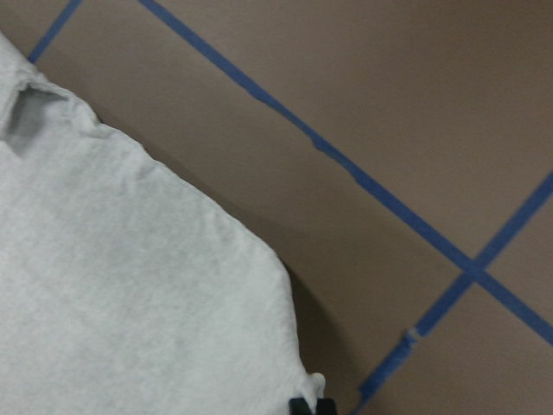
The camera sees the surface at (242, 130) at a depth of 31.9 centimetres.
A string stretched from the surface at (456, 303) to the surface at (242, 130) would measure 20.3 centimetres.
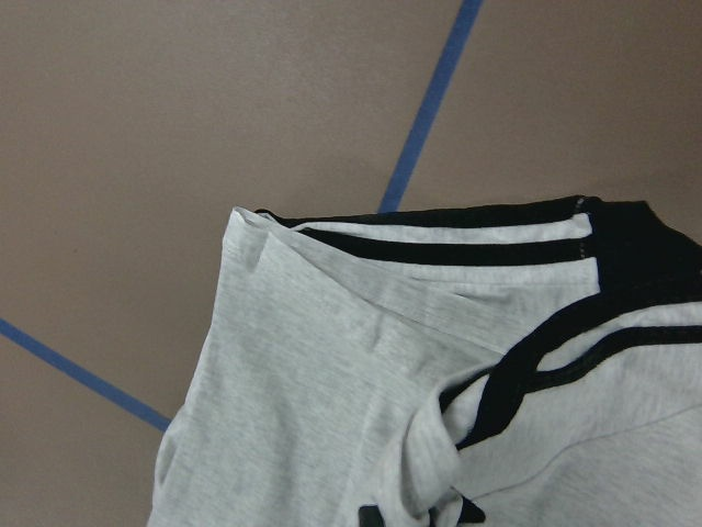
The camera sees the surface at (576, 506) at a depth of 24.2 centimetres.
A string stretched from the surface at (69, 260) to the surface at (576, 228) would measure 30.9 centimetres.
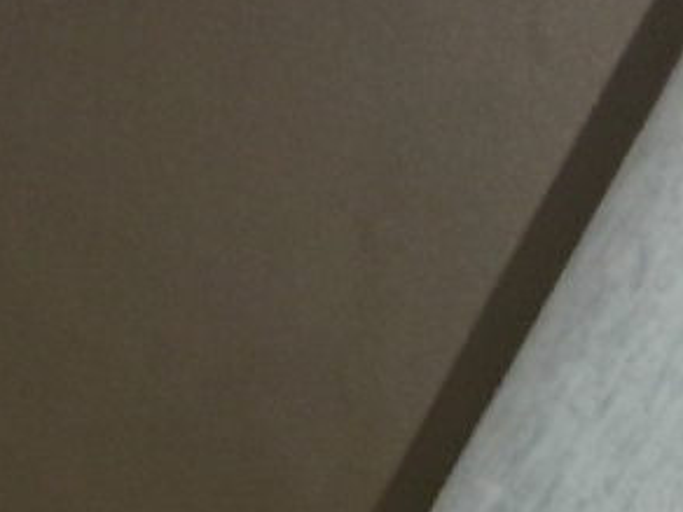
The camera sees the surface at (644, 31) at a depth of 17.7 centimetres.
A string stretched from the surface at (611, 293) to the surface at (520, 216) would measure 1.8 centimetres.
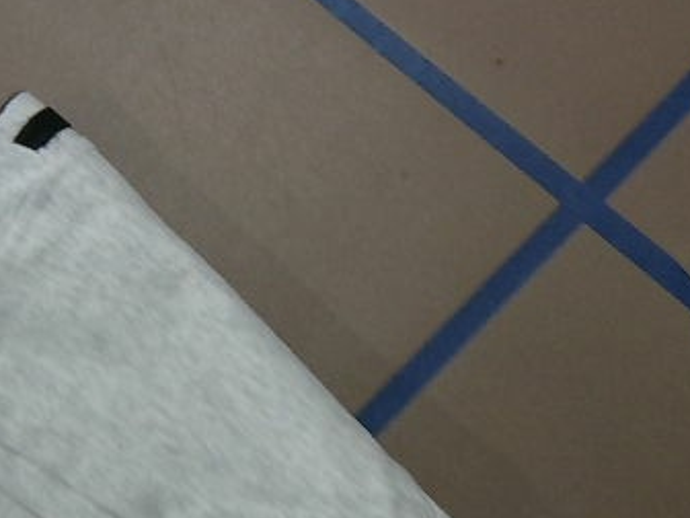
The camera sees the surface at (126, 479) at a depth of 29.4 centimetres.
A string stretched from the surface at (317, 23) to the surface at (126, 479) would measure 18.3 centimetres.
